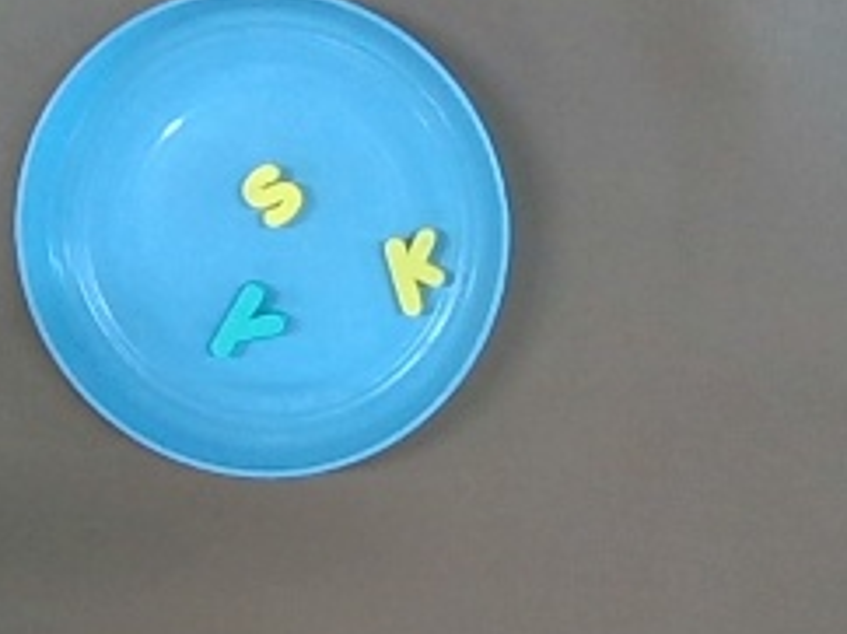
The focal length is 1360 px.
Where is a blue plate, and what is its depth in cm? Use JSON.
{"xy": [260, 190], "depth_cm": 55.3}
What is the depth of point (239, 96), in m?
0.553
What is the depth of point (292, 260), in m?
0.563
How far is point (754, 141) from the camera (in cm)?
55.4
